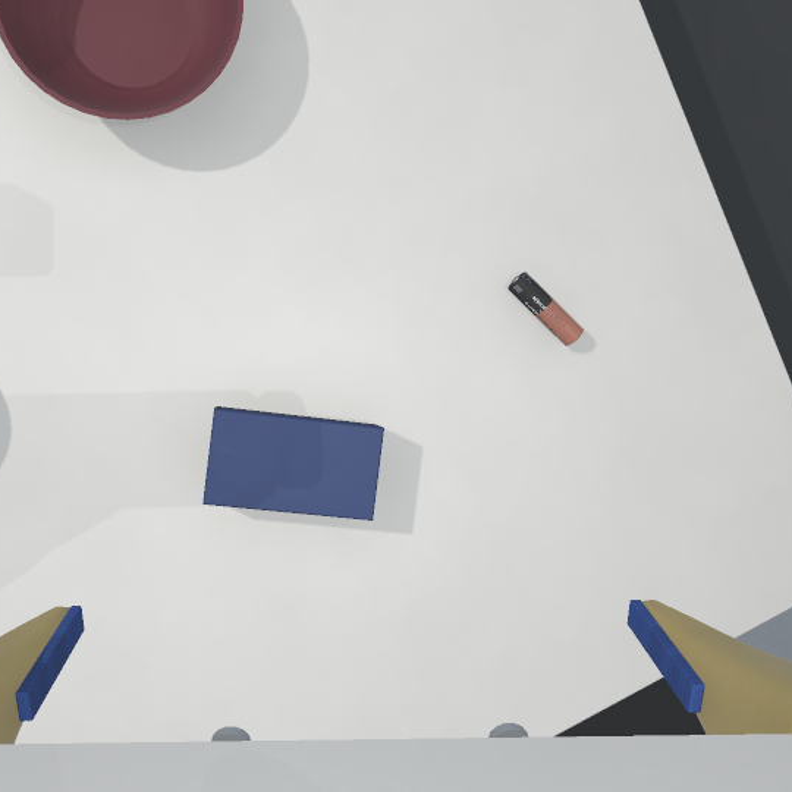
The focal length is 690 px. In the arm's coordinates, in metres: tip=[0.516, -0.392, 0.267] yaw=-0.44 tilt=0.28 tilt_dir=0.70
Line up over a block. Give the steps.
Block: at (292, 464)
Where the gripper would land: (291, 460)
Error right in the image ~ 0.001 m
Error up in the image ~ -0.002 m
Image right, in the arm's axes = (cos(yaw), sin(yaw)) = (cos(-0.44), sin(-0.44)) = (0.905, -0.426)
Image up, in the arm's axes = (-sin(yaw), cos(yaw)) = (0.426, 0.905)
Move = error right * image right + error up * image up = 0.001 * (0.905, -0.426) + (-0.002) * (0.426, 0.905) = (0.000, -0.002) m
New position = tip + move = (0.516, -0.392) + (0.000, -0.002) = (0.516, -0.394) m
Distance to move = sqrt(0.000**2 + (-0.002)**2) = 0.002 m
Lined up to begin with (within 0.02 m)? 0.002 < 0.02, so yes
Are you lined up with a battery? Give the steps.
Battery: at (546, 308)
Where the gripper would land: (291, 460)
Error right in the image ~ 0.152 m
Error up in the image ~ 0.084 m
Image right, in the arm's axes = (cos(yaw), sin(yaw)) = (cos(-0.44), sin(-0.44)) = (0.905, -0.426)
Image up, in the arm's axes = (-sin(yaw), cos(yaw)) = (0.426, 0.905)
Move = error right * image right + error up * image up = 0.152 * (0.905, -0.426) + 0.084 * (0.426, 0.905) = (0.173, 0.011) m
New position = tip + move = (0.516, -0.392) + (0.173, 0.011) = (0.689, -0.381) m
Distance to move = sqrt(0.173**2 + 0.011**2) = 0.173 m
Lined up (within 0.02 m)? 0.173 >= 0.02, so no
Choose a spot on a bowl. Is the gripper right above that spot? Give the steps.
Bowl: at (121, 50)
Where the gripper would land: (291, 460)
Error right in the image ~ -0.090 m
Error up in the image ~ 0.226 m
Image right, in the arm's axes = (cos(yaw), sin(yaw)) = (cos(-0.44), sin(-0.44)) = (0.905, -0.426)
Image up, in the arm's axes = (-sin(yaw), cos(yaw)) = (0.426, 0.905)
Move = error right * image right + error up * image up = -0.090 * (0.905, -0.426) + 0.226 * (0.426, 0.905) = (0.015, 0.243) m
New position = tip + move = (0.516, -0.392) + (0.015, 0.243) = (0.531, -0.149) m
Distance to move = sqrt(0.015**2 + 0.243**2) = 0.243 m
Lined up (within 0.02 m)? 0.243 >= 0.02, so no
